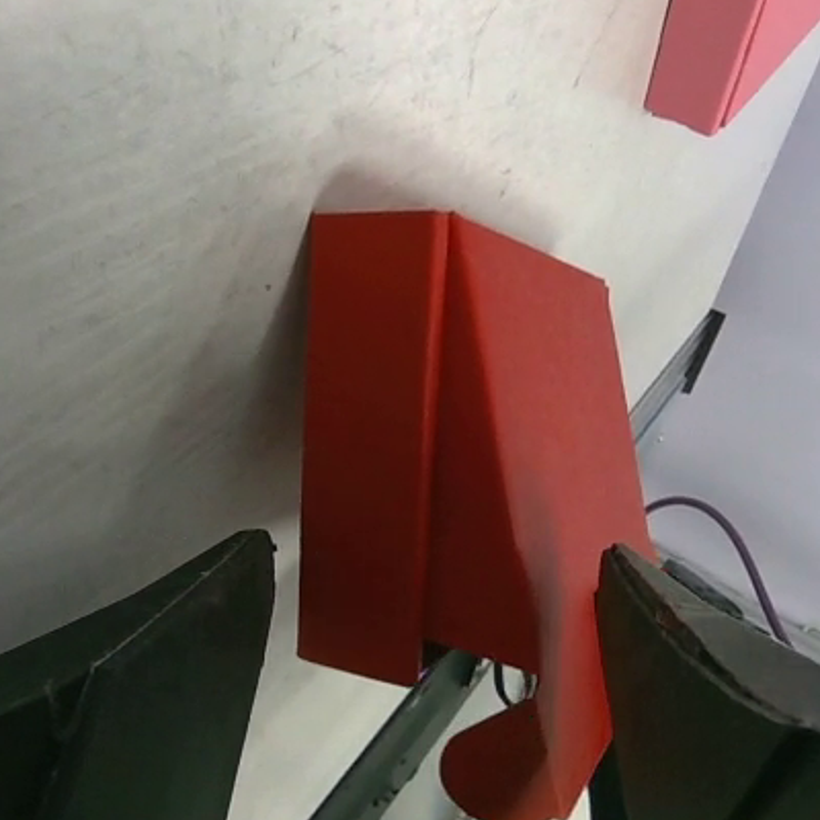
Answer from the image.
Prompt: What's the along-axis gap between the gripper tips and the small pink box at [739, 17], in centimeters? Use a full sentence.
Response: Moving straight along its axis, the tool tip reaches the level of the small pink box at [739, 17] after 16.0 cm.

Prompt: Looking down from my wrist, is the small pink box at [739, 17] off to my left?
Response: no

